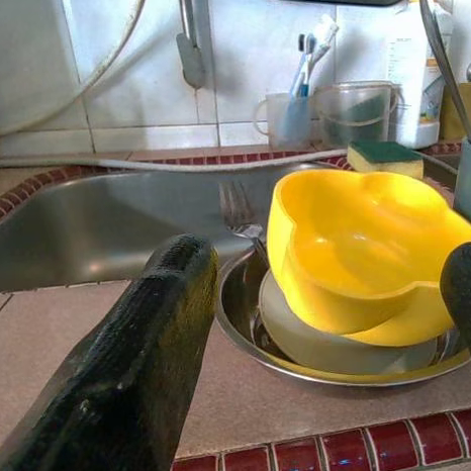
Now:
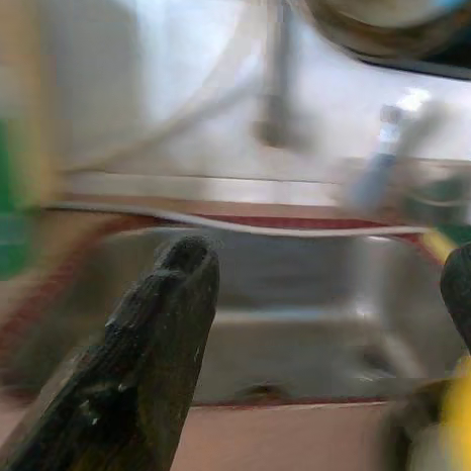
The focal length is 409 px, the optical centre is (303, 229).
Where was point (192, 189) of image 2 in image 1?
[131, 140]
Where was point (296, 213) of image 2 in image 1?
[231, 151]
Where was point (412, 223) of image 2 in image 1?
[338, 147]
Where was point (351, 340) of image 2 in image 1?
hidden
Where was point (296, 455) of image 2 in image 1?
hidden
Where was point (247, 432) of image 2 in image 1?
hidden
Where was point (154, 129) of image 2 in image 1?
[83, 84]
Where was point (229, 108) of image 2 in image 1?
[153, 56]
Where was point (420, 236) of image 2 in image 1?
[346, 157]
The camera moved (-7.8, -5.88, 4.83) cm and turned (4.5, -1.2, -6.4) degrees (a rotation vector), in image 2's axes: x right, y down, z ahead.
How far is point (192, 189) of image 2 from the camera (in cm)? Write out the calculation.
Same point in image 1: (131, 140)
Lens distortion: small
With the camera's turn undone = (131, 140) rotated by (-4.5, 1.2, 6.4) degrees = (152, 156)
Disparity in x = 152 - 192 = -40 px
Pixels from centre = 152 - 303 = -151 px
Depth = (focal length * move right - pixels from centre * move ahead) / disparity = (409 * (-7.8) - (-151) * 4.83) / (-40) = (-3190.2 - (-729.33)) / (-40) = -2460.87 / (-40) = 61.5 cm
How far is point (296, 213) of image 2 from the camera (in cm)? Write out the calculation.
Same point in image 1: (231, 151)
Lens distortion: small
With the camera's turn undone = (231, 151) rotated by (-4.5, 1.2, 6.4) degrees = (248, 177)
Disparity in x = 248 - 296 = -48 px
Pixels from centre = 248 - 303 = -55 px
Depth = (focal length * move right - pixels from centre * move ahead) / disparity = (409 * (-7.8) - (-55) * 4.83) / (-48) = (-3190.2 - (-265.65)) / (-48) = -2924.55 / (-48) = 60.9 cm
